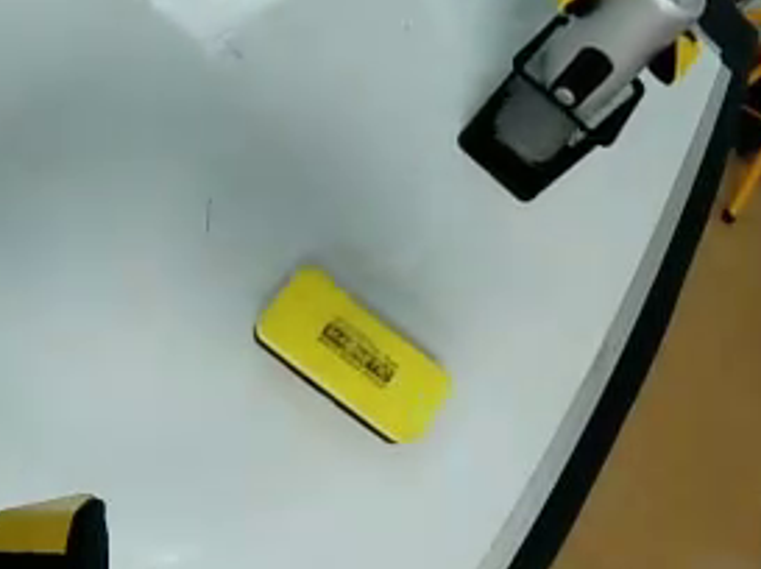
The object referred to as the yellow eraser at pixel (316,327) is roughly 0.111 m long.
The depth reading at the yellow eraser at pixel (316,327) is 0.313 m.
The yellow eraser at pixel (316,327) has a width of 0.051 m.
